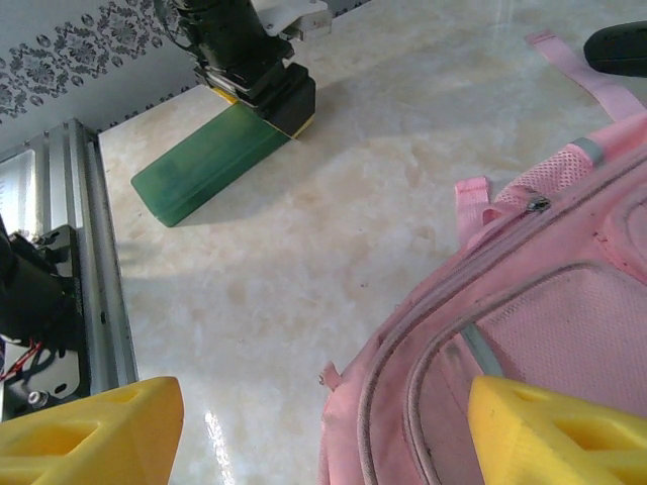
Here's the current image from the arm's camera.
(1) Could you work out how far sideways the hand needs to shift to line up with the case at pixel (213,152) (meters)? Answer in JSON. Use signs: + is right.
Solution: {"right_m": -0.112}
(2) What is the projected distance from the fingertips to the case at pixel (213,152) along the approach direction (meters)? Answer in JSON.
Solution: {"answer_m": 0.341}
